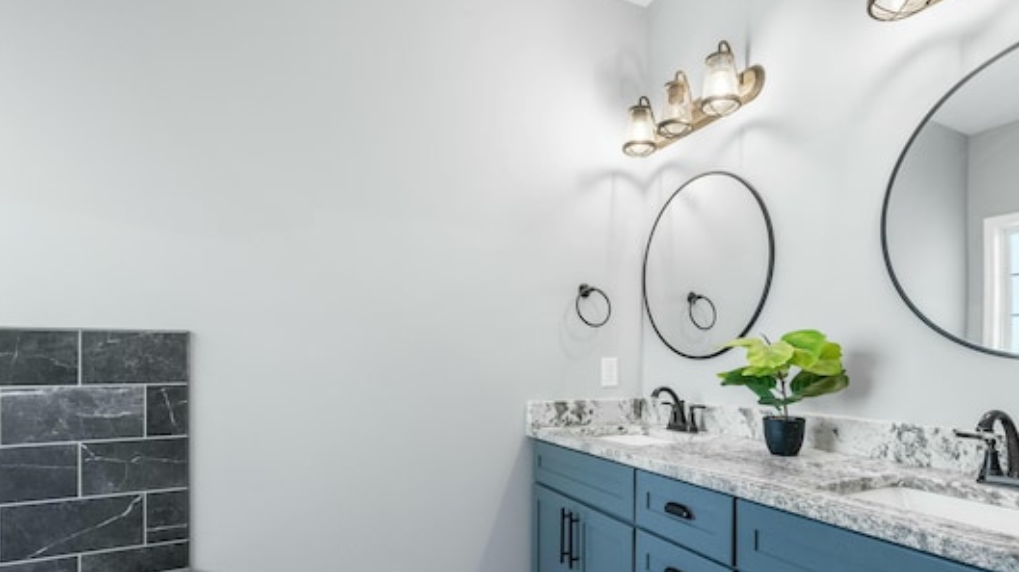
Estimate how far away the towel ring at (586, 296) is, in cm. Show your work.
Edges: (593, 285), (593, 328)
Actual span ≈ 18.2 cm
Span in the image = 328 - 285 = 43 px
Focal length ≈ 580 px
Distance from the camera = focal length · actual span / span in the image = 580 · 18.2 / 43 = 245.5 cm
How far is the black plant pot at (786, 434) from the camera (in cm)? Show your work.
Edges: (762, 431), (805, 431)
Actual span ≈ 12.2 cm
Span in the image = 805 - 762 = 43 px
Distance from the camera = focal length · actual span / span in the image = 580 · 12.2 / 43 = 164.6 cm
